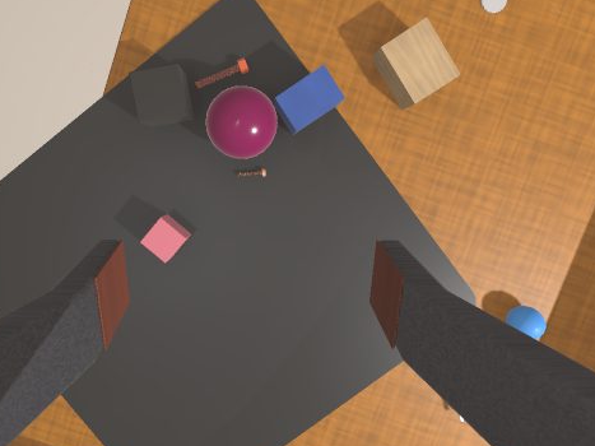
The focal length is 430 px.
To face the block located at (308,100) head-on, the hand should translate 5.3 centimeters to the right and 2.3 centimeters up.
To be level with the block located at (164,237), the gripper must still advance 26.9 centimeters.
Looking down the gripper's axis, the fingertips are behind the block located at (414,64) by 30.2 centimeters.
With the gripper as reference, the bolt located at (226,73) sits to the left.
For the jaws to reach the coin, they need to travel 23.8 centimeters to the right, 11.1 centimeters up and 35.0 centimeters forward.
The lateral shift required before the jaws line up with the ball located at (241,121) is 0.8 centimeters to the left.
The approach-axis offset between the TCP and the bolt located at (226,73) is 33.1 centimeters.
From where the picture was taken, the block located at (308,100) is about 38.3 centimeters away.
